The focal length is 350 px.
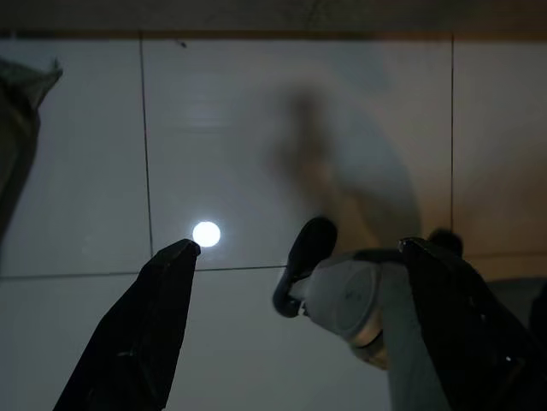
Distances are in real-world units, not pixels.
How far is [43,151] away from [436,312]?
2.112ft

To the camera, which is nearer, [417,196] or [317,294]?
[317,294]

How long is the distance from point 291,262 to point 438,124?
1.175ft

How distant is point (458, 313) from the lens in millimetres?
80

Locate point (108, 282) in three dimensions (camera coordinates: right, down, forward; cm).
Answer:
(-28.9, 12.8, 59.7)

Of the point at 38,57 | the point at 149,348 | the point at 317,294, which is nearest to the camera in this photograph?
the point at 149,348

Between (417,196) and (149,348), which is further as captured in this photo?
(417,196)

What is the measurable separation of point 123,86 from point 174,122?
10.0 cm

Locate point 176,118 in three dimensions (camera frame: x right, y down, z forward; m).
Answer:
(-0.171, -0.149, 0.592)

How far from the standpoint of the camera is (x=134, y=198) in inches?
23.40

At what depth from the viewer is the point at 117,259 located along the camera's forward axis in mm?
597

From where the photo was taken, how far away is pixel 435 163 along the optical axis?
2.060 feet

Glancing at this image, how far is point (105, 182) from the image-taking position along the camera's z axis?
1.923 ft

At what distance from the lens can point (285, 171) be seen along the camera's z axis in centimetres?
61.2

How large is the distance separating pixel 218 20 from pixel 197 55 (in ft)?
0.300

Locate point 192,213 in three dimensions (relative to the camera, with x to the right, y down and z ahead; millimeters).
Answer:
(-147, 11, 606)

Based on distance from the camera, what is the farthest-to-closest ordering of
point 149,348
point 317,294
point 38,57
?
1. point 38,57
2. point 317,294
3. point 149,348

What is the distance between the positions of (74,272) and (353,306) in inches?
19.94

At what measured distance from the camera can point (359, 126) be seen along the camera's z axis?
2.004ft

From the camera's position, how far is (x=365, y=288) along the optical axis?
278 mm

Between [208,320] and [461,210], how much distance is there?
0.500 metres

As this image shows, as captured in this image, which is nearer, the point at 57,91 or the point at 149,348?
the point at 149,348

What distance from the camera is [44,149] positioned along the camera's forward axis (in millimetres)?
563
